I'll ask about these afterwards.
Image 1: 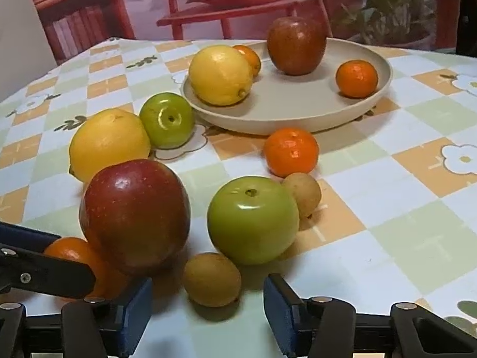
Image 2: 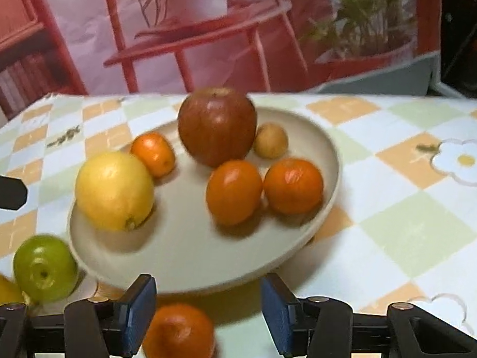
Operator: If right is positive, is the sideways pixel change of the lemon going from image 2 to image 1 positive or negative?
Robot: Positive.
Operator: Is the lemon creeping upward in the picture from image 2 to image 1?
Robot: Yes.
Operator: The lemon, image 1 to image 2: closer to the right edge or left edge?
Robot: Left edge.
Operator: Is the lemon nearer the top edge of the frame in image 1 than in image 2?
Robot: Yes.
